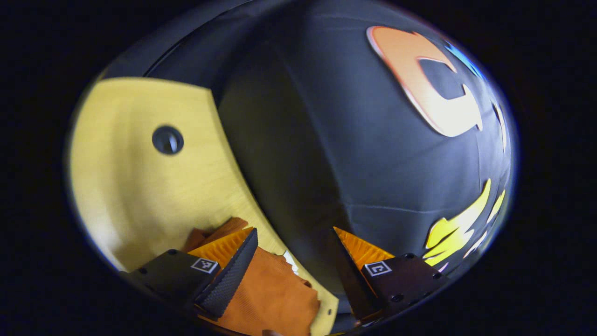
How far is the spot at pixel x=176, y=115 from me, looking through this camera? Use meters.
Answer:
0.175 m
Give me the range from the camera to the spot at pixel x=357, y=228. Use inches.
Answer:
8.8 in
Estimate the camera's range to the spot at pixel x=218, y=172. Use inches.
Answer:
9.3 in
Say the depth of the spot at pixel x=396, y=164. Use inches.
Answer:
6.9 in
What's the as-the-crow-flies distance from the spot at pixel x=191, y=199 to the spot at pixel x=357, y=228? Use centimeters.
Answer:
26.6 cm
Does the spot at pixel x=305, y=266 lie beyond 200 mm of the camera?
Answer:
yes
